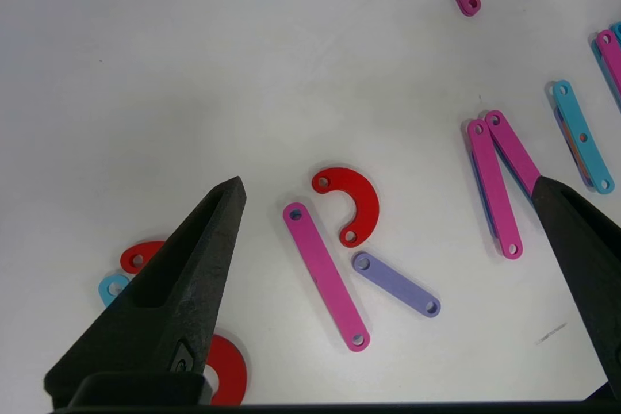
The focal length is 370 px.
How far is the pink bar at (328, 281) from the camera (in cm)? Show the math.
Real size ≈ 13.2 cm
Edge pixels: (290, 204), (362, 349)
Size in the image = √((362 - 290)² + (349 - 204)²) = 162 px
Distance = focal length × real size / size in the image = 370 × 13.2 / 162 = 30.1 cm
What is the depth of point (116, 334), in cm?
6.8
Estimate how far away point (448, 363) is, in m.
0.324
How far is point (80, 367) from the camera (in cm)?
6.3
